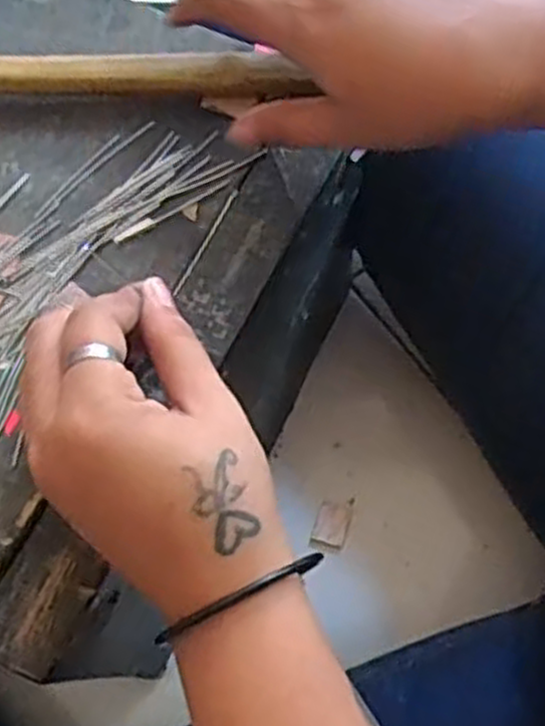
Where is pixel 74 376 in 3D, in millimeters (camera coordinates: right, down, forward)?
(-61, 4, 249)

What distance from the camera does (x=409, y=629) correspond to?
459mm

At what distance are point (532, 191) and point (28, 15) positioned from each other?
0.258m

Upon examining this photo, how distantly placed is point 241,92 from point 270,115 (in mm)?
46

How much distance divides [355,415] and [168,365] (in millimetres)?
269

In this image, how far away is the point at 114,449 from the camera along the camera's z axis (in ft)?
0.796

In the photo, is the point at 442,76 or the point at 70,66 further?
the point at 70,66

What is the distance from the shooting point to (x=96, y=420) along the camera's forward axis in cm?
24.2

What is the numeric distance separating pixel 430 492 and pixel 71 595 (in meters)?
0.277

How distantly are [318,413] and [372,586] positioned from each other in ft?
0.390

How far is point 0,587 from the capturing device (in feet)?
0.969

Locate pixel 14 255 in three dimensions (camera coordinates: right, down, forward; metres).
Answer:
(-0.108, -0.045, 0.343)

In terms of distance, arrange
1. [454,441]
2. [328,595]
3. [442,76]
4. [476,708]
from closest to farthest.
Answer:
1. [442,76]
2. [476,708]
3. [328,595]
4. [454,441]

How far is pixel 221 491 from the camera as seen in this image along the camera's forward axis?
0.251m

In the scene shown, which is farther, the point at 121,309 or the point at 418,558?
the point at 418,558

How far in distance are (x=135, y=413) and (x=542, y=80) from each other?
17.8 centimetres

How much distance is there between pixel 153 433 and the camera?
247mm

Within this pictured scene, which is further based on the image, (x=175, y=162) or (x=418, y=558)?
(x=418, y=558)

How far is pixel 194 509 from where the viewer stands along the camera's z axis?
0.247 m

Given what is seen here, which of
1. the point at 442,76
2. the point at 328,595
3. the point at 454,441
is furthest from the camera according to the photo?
the point at 454,441

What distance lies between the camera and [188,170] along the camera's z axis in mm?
354

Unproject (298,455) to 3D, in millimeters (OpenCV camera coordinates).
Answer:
(17, 60, 515)

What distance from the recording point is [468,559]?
1.594 ft
